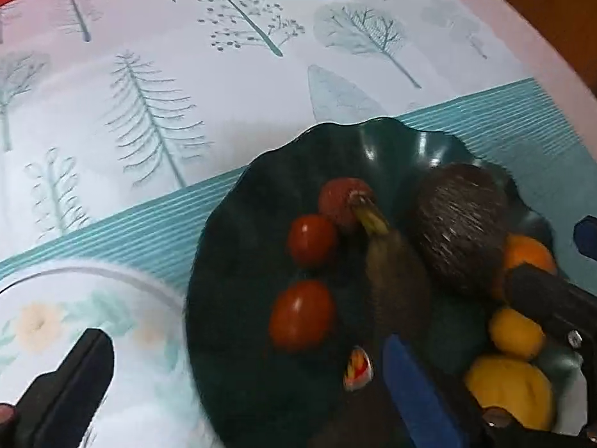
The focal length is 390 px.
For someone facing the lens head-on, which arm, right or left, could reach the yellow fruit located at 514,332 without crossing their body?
left
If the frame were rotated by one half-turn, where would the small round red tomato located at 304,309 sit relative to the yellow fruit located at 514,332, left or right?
right
